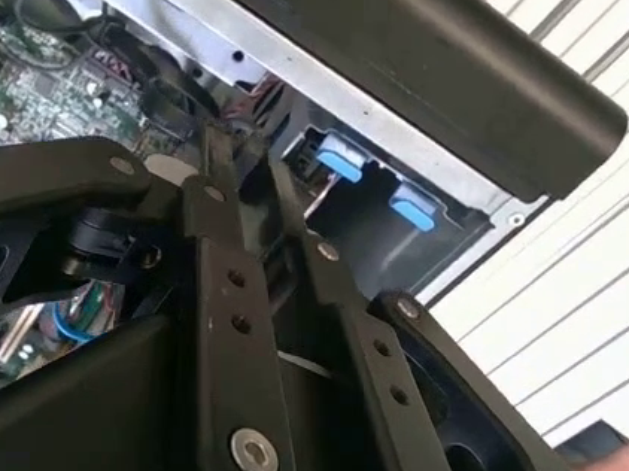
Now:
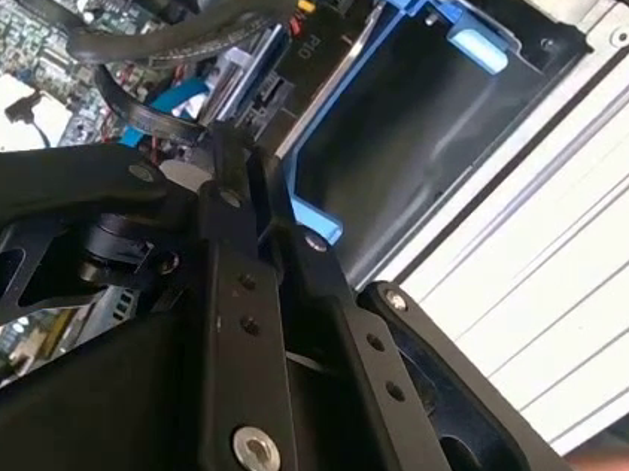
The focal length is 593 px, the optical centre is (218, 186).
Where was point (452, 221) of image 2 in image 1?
hidden
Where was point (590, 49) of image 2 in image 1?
[493, 226]
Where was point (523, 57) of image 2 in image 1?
[448, 216]
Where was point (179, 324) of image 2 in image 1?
on the gripper
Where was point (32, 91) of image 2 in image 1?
hidden
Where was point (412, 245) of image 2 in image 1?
hidden
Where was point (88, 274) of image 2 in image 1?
on the gripper
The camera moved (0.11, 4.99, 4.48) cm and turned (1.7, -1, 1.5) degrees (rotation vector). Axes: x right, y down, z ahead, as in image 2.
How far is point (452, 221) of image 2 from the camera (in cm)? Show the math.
Same point in image 1: hidden, so can't triangulate
Depth by eye ≈ 17.3 cm
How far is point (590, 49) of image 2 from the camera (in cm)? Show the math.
Same point in image 1: (493, 226)
Lens distortion: small
With the camera's turn undone = (493, 226) rotated by (-1.7, 1, -1.5) degrees = (508, 237)
Shift in y = 237 − 49 = 188 px
Pixels from centre = 237 − 186 = 51 px
Depth = (focal length × move down − pixels from centre × move ahead) / shift = (593 × 4.99 − 51 × 4.48) / 188 = (2959.07 − 228.48) / 188 = 2730.59 / 188 = 14.5 cm
